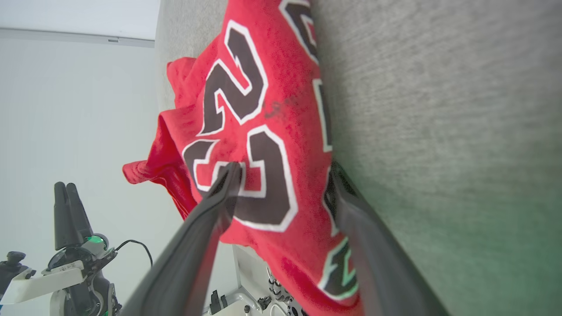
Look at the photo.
[request] Is the point at column 53, row 42 nearer to the camera than the garment near column 264, row 87, or the other way round?
[reply] garment near column 264, row 87
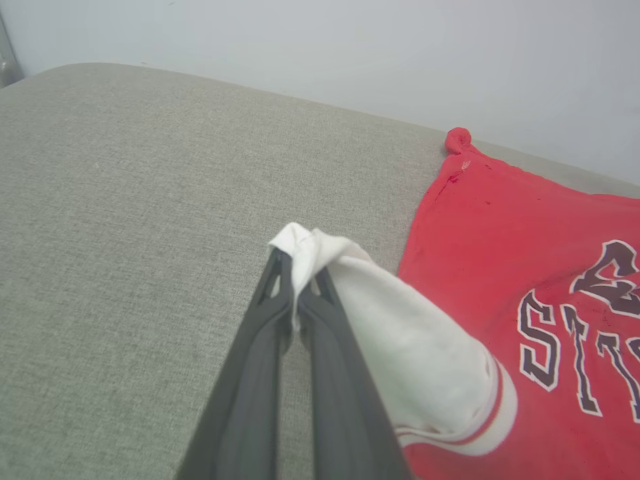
[request] Is the point at column 275, row 107 nearer to the camera than the point at column 527, row 117, or the other way round?
[reply] point at column 275, row 107
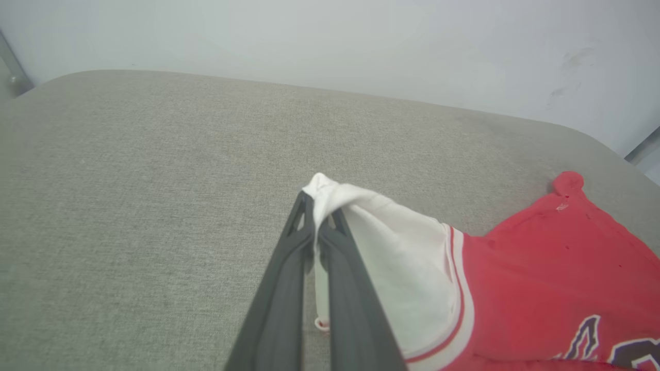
[request] Is the point at column 401, row 168 nearer to the camera than the point at column 309, row 121, or the other way round?
[reply] point at column 401, row 168
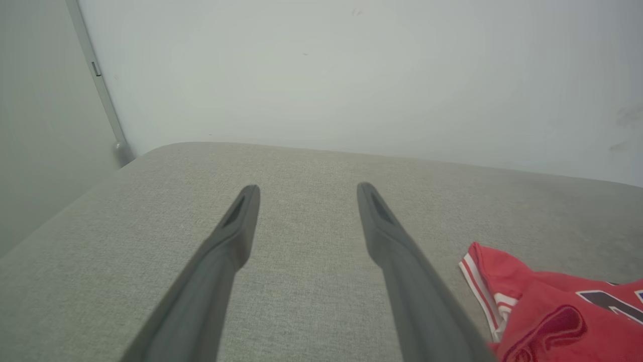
[request] Is the point at column 145, row 120 nearer to the camera than the point at column 166, row 209, or the other way round?
[reply] point at column 166, row 209
